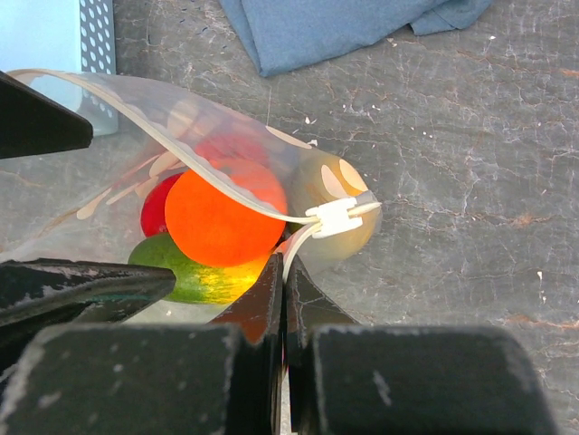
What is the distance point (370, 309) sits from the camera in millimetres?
355

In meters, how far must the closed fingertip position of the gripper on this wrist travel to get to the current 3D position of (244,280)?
0.100

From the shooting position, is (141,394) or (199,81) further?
(199,81)

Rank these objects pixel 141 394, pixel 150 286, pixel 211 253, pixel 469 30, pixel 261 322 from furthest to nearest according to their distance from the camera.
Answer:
pixel 469 30
pixel 211 253
pixel 150 286
pixel 261 322
pixel 141 394

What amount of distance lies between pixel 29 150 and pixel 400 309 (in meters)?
0.325

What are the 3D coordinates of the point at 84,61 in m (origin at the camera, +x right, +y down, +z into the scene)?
(-0.184, -0.141, 0.314)

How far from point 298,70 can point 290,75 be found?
11 millimetres

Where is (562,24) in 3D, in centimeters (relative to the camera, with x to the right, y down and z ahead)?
(29.5, -21.0, 37.9)

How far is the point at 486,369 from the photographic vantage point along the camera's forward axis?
0.104 ft

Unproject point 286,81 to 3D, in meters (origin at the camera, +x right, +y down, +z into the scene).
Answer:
(-0.003, -0.149, 0.382)

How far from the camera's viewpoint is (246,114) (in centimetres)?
37.9

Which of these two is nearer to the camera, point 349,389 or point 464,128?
point 349,389

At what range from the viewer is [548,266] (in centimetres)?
35.4

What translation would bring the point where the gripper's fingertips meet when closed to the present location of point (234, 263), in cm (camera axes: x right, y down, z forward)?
(-3.2, 1.1, 7.1)

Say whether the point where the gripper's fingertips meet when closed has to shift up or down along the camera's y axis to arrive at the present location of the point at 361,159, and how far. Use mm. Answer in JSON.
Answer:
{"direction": "up", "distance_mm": 79}

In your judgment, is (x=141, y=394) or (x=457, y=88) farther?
(x=457, y=88)

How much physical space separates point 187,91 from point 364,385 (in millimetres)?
402

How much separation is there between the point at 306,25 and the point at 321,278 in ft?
0.875

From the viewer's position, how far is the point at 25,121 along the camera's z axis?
0.146 meters

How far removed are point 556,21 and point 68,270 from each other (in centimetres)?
50.5

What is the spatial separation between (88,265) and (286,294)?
58mm

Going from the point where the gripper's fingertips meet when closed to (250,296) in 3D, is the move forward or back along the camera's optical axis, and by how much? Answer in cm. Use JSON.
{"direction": "back", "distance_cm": 5.1}

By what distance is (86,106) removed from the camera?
311mm

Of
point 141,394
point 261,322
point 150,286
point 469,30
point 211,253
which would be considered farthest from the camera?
point 469,30

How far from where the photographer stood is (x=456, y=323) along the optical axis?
351mm

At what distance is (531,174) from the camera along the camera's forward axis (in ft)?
1.193

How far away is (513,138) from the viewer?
14.49 inches
